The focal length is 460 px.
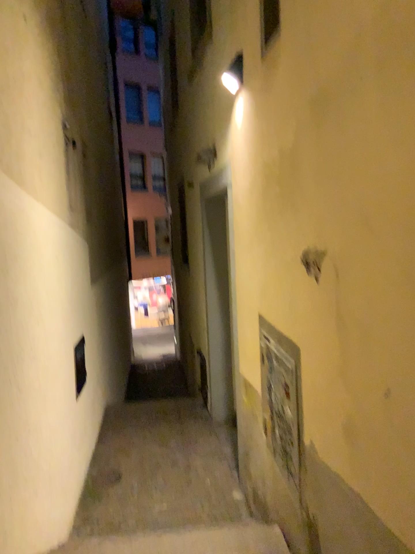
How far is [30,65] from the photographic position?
9.94 ft

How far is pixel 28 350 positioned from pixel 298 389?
1526 mm

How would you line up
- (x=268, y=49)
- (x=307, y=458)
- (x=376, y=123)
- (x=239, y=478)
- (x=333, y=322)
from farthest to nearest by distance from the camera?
(x=239, y=478) → (x=268, y=49) → (x=307, y=458) → (x=333, y=322) → (x=376, y=123)

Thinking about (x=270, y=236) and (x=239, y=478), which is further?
(x=239, y=478)

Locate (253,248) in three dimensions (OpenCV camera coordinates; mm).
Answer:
(305, -145, 3023)

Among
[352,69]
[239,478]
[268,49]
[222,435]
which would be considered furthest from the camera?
[222,435]

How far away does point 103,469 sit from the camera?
435 centimetres

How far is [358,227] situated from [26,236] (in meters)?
1.94

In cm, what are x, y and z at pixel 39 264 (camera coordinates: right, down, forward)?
(-108, -4, 296)

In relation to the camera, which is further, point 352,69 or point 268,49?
point 268,49

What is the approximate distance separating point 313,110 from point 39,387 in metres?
2.26

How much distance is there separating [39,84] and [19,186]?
105cm

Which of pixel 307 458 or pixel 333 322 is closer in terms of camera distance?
pixel 333 322

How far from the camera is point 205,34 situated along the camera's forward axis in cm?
453

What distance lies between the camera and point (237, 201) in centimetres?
344

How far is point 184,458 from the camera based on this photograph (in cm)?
426

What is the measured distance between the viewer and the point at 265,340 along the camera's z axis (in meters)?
2.62

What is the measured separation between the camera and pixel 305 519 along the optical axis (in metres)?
2.12

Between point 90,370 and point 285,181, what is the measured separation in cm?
342

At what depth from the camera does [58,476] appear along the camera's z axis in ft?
10.7

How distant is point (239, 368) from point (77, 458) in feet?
5.63

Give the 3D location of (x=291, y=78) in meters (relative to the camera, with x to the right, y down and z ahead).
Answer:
(0.37, -0.83, 1.99)

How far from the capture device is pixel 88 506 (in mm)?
4078
